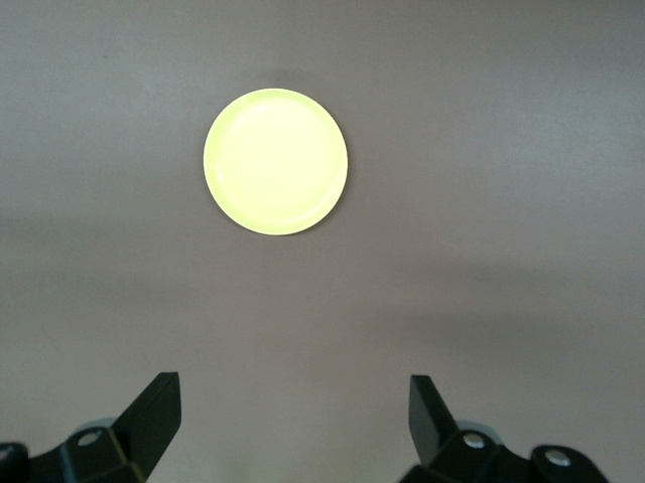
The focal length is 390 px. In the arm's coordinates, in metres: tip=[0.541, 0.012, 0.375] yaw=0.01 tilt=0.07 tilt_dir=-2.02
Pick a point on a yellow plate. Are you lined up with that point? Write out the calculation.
Yellow plate: at (274, 150)
Going straight down, the gripper lands at: (322, 238)
Gap right in the picture ≈ -0.060 m
Gap up in the picture ≈ 0.119 m
Picture right, in the arm's axes = (cos(yaw), sin(yaw)) = (cos(0.01), sin(0.01)) = (1.000, 0.010)
Picture up, in the arm's axes = (-sin(yaw), cos(yaw)) = (-0.010, 1.000)
Move = gap right · picture right + gap up · picture up = -0.060 · (1.000, 0.010) + 0.119 · (-0.010, 1.000) = (-0.061, 0.118) m
New position = tip + move = (0.541, 0.012) + (-0.061, 0.118) = (0.480, 0.130) m
Distance to move = √((-0.061)² + 0.118²) = 0.133 m
Lined up (within 0.02 m)? 0.133 ≥ 0.02, so no
